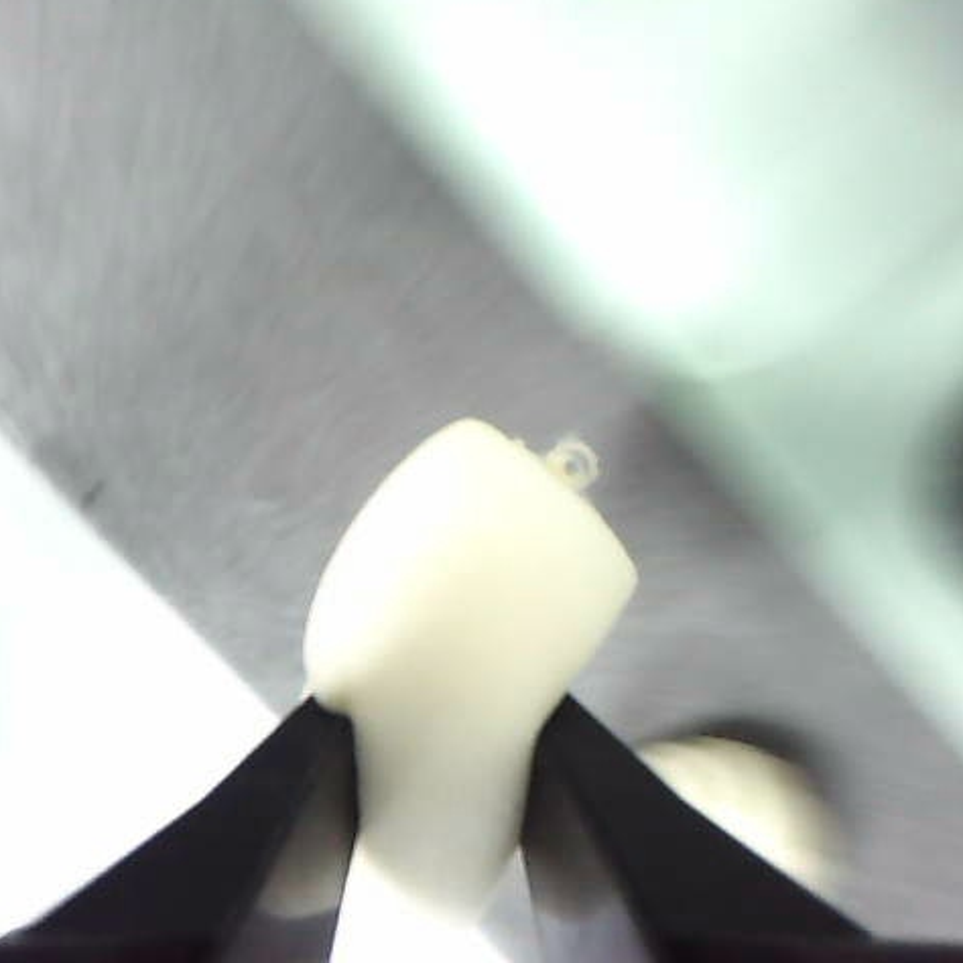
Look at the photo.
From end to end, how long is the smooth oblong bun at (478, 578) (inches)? 2.0 inches, roughly.
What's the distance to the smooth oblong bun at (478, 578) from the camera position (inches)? Close to 4.0 inches.
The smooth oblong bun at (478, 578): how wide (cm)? roughly 3.1 centimetres
